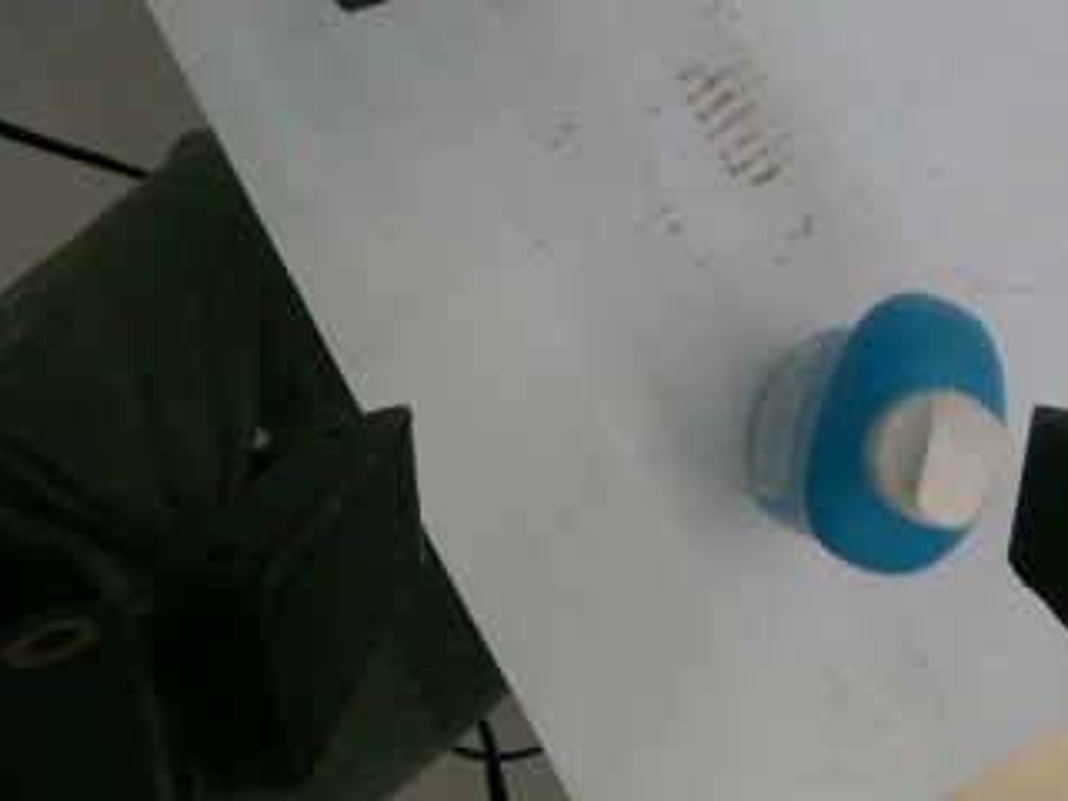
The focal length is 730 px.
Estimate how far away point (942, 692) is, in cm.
36.0
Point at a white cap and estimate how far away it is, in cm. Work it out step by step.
Location: (939, 462)
Edge pixels: (873, 421), (993, 486)
Size in pixels = √((993 − 873)² + (486 − 421)²) = 136 px
Physical size ≈ 3.1 cm
Depth = focal length × physical size ÷ size in pixels = 730 × 3.1 ÷ 136 = 16.6 cm
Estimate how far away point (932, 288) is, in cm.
36.6
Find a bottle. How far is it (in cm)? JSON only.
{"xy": [882, 438], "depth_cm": 17.7}
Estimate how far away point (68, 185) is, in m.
1.081
